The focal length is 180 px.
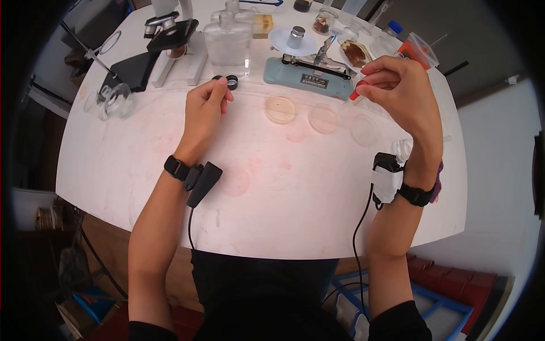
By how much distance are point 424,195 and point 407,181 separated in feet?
0.102

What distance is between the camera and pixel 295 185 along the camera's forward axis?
30.1 cm

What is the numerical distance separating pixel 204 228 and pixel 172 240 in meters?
0.061

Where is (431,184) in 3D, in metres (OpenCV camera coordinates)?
(0.186, 0.012, 0.154)

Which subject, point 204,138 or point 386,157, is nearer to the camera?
point 386,157

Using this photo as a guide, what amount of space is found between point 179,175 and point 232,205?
4.02 inches

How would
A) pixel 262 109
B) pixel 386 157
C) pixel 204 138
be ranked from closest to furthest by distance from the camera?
pixel 386 157, pixel 204 138, pixel 262 109

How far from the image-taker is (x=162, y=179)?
21.2cm

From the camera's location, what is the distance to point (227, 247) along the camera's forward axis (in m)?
0.271

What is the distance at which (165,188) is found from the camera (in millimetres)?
206

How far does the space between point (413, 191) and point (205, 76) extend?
40.5cm

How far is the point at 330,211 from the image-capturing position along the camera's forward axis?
1.024ft

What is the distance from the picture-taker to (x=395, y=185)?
0.605 feet

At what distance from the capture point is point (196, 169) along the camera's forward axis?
219 millimetres

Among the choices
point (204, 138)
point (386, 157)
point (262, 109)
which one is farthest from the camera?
point (262, 109)

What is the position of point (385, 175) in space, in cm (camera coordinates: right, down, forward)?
(13.5, 0.0, 19.5)

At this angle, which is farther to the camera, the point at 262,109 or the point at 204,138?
the point at 262,109

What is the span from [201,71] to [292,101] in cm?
20.1

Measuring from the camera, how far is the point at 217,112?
0.742 ft

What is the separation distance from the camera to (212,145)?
283 millimetres

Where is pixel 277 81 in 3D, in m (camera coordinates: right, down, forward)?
(-0.006, -0.182, 0.306)

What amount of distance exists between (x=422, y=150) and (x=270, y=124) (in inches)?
9.71
